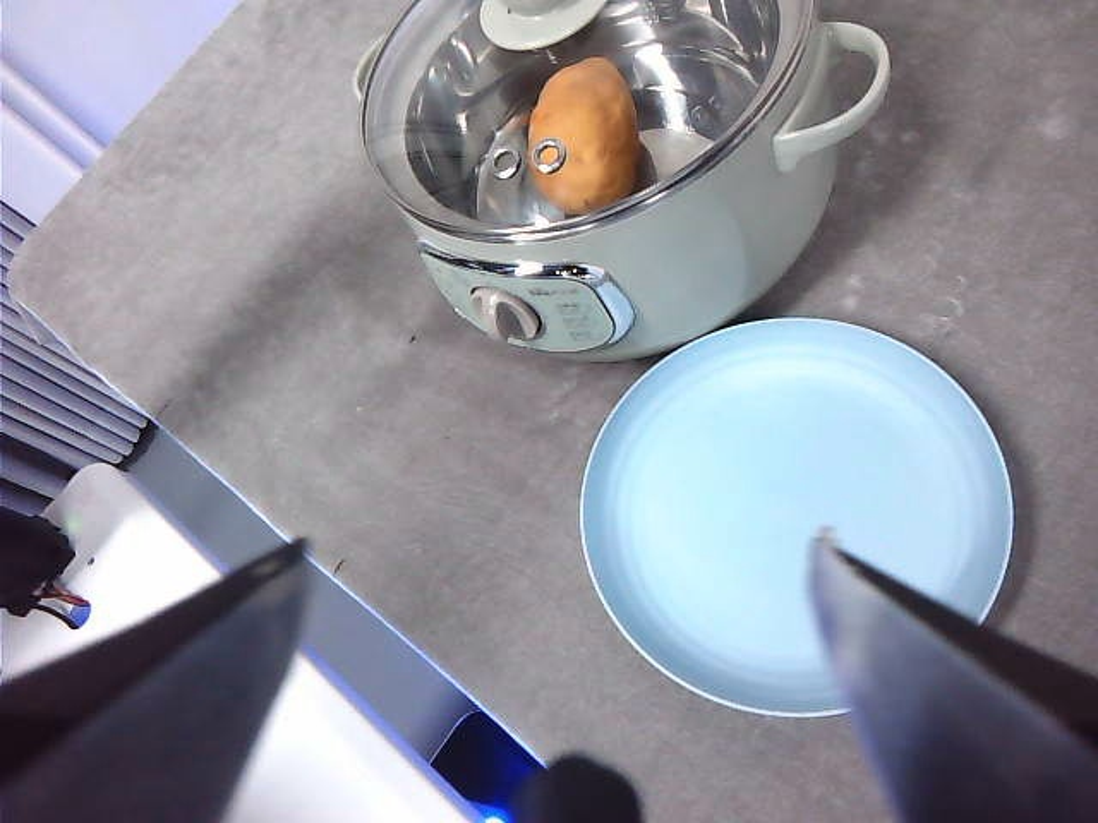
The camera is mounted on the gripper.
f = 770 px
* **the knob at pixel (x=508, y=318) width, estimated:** 0.039m.
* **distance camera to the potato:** 0.418m.
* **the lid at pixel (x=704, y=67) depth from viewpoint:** 0.469m.
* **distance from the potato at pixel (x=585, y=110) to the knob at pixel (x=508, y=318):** 0.122m.
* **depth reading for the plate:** 0.411m.
